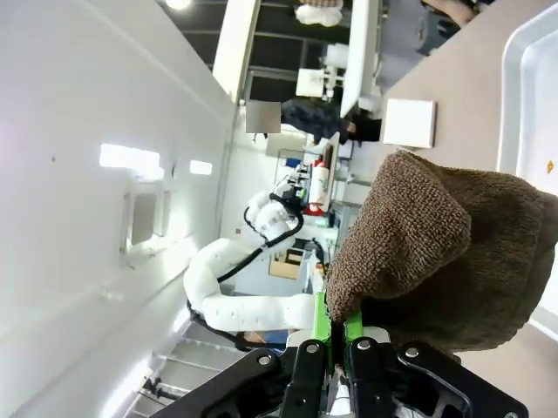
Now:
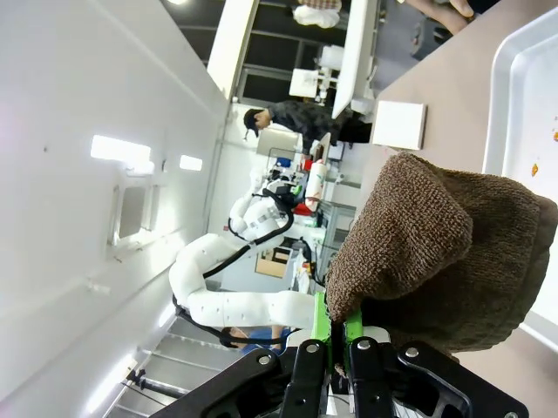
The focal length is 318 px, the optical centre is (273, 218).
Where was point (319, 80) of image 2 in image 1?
[325, 79]
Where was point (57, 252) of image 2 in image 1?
[70, 262]
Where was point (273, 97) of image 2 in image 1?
[279, 98]
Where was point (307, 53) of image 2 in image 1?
[311, 52]
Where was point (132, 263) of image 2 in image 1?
[146, 269]
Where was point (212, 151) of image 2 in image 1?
[221, 154]
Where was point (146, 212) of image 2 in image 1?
[158, 218]
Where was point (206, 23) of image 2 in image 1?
[208, 27]
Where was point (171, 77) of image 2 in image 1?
[176, 83]
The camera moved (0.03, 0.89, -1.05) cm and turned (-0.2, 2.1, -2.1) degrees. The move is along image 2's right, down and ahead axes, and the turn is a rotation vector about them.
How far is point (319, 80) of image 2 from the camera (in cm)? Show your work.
In image 1: (325, 79)
Lens distortion: too large to triangulate
Depth by eye ≈ 498.9 cm
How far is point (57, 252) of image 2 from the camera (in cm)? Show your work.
In image 1: (70, 262)
Lens distortion: too large to triangulate
Depth by eye ≈ 188.6 cm
